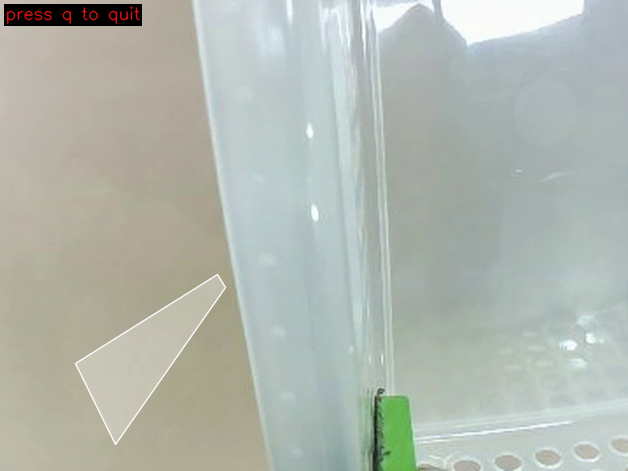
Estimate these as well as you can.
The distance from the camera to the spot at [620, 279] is 19.6 cm.
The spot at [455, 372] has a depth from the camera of 21.5 cm.
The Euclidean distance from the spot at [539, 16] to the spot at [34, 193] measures 16.1 cm.
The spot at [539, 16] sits 16.3 cm from the camera.
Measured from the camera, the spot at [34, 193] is 18.8 cm away.
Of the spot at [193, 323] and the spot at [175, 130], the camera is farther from the spot at [193, 323].
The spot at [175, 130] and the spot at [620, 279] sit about 15.0 cm from each other.
